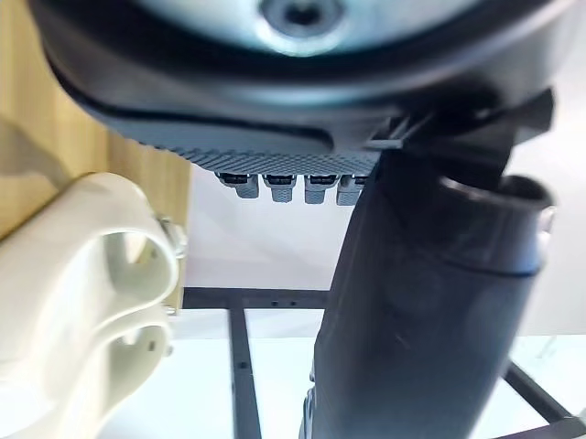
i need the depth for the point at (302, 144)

58mm

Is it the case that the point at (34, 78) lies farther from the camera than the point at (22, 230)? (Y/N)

Y

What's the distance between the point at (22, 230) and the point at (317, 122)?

114mm

